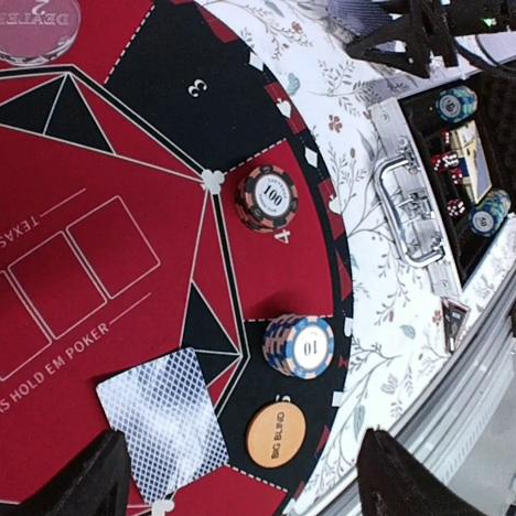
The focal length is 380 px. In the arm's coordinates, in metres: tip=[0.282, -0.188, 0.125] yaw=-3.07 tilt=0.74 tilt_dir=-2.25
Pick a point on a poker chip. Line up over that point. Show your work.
Poker chip: at (27, 32)
Spot straight below the gripper: (131, 369)
Offset right in the picture ≈ -0.075 m
Offset up in the picture ≈ 0.188 m
Picture right, in the arm's axes = (cos(yaw), sin(yaw)) = (cos(-3.07), sin(-3.07)) = (-0.997, -0.072)
Picture up, in the arm's axes = (-sin(yaw), cos(yaw)) = (0.072, -0.997)
Move = offset right × picture right + offset up × picture up = -0.075 × (-0.997, -0.072) + 0.188 × (0.072, -0.997) = (0.088, -0.182) m
New position = tip + move = (0.282, -0.188) + (0.088, -0.182) = (0.370, -0.370) m
Distance to move = √(0.088² + (-0.182)²) = 0.202 m
Already lined up (within 0.02 m)? 0.202 ≥ 0.02, so no
